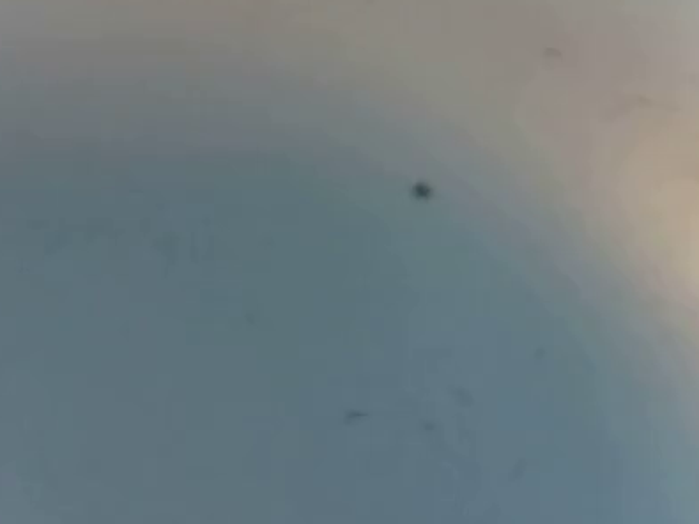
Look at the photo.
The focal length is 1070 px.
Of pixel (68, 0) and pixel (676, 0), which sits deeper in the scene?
Pixel (676, 0).

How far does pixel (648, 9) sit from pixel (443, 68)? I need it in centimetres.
~5 cm.

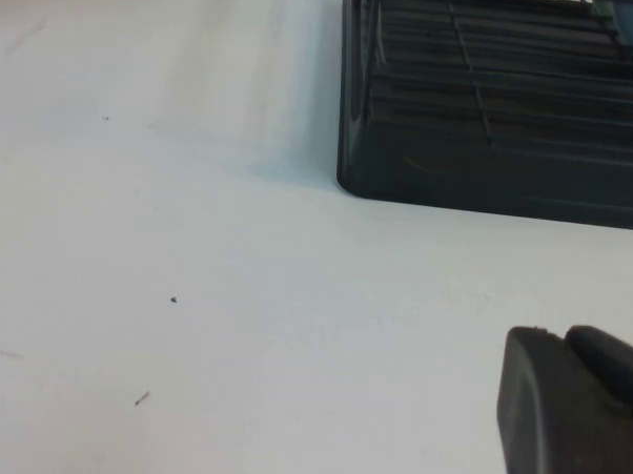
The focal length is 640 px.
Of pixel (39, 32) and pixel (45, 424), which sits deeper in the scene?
Pixel (39, 32).

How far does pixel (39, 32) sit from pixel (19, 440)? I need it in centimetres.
~37 cm.

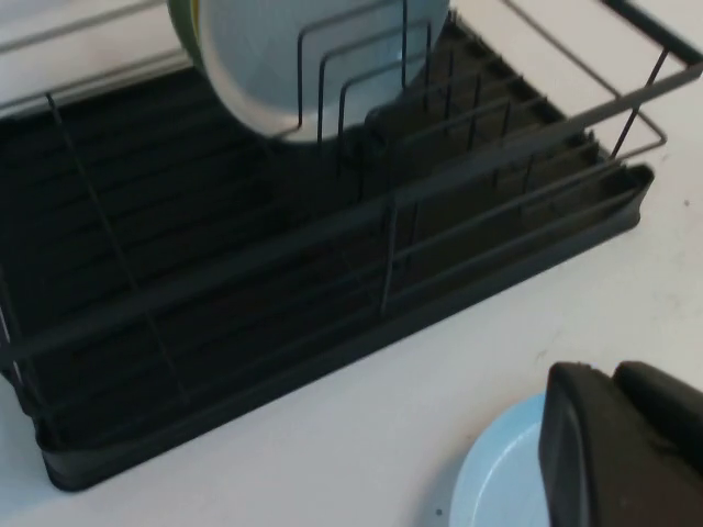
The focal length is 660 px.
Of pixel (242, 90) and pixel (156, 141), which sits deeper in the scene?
Pixel (156, 141).

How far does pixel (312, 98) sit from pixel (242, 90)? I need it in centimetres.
~5 cm.

